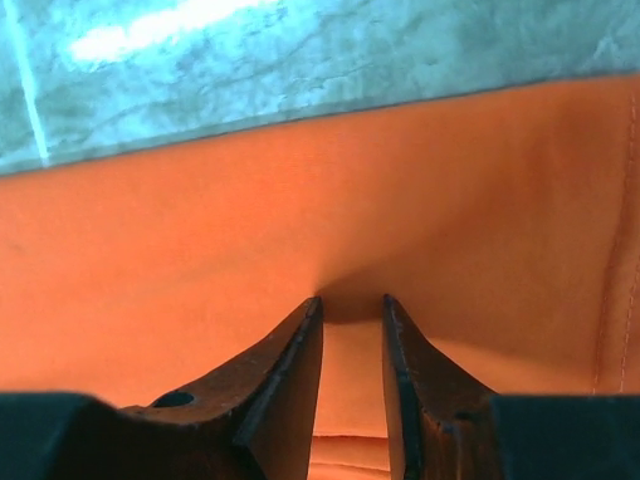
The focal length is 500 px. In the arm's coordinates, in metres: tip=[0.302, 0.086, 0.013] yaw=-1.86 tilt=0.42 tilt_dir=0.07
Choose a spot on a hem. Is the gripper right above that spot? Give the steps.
Hem: at (635, 240)
Going straight down, the gripper lands at: (352, 305)
Error right in the picture ≈ 0.075 m
Error up in the picture ≈ 0.029 m
Picture right, in the arm's axes = (cos(yaw), sin(yaw)) = (cos(-1.86), sin(-1.86)) = (-0.285, -0.958)
Picture up, in the arm's axes = (-sin(yaw), cos(yaw)) = (0.958, -0.285)
Move = error right * picture right + error up * picture up = 0.075 * (-0.285, -0.958) + 0.029 * (0.958, -0.285) = (0.006, -0.080) m
Goal = tip + move = (0.302, 0.086) + (0.006, -0.080) = (0.308, 0.006) m
Distance to move = sqrt(0.006^2 + (-0.080)^2) = 0.080 m
Lined up (within 0.02 m)? 0.080 >= 0.02, so no
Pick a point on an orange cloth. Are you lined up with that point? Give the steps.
Orange cloth: at (484, 202)
Going straight down, the gripper lands at: (352, 305)
Error right in the picture ≈ 0.036 m
Error up in the picture ≈ 0.036 m
Picture right, in the arm's axes = (cos(yaw), sin(yaw)) = (cos(-1.86), sin(-1.86)) = (-0.285, -0.958)
Picture up, in the arm's axes = (-sin(yaw), cos(yaw)) = (0.958, -0.285)
Move = error right * picture right + error up * picture up = 0.036 * (-0.285, -0.958) + 0.036 * (0.958, -0.285) = (0.024, -0.045) m
Goal = tip + move = (0.302, 0.086) + (0.024, -0.045) = (0.326, 0.041) m
Distance to move = sqrt(0.024^2 + (-0.045)^2) = 0.051 m
Lined up (within 0.02 m)? 0.051 >= 0.02, so no
